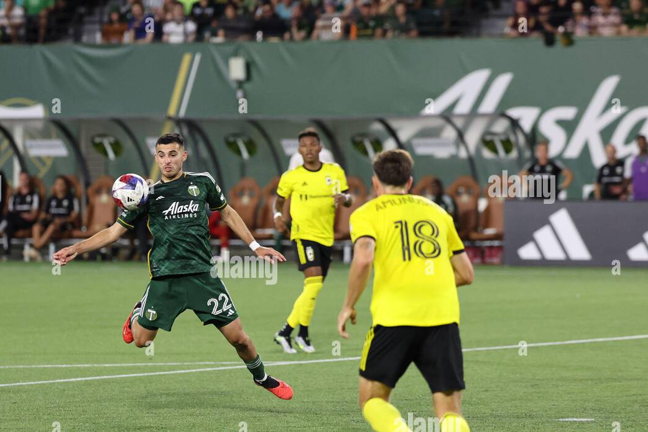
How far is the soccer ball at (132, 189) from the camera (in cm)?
1057.8
